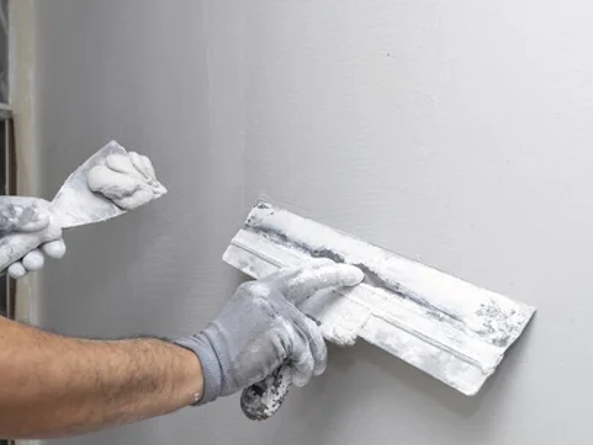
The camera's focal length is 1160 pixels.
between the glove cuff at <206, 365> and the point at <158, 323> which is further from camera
the point at <158, 323>
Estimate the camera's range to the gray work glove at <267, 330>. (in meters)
1.128 m
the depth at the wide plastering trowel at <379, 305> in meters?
1.148 m
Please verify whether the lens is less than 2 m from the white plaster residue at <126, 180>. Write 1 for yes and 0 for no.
1
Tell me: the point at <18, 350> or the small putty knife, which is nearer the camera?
the point at <18, 350>
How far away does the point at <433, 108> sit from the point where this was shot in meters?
1.116 m
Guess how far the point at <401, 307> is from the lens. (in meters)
1.133 m
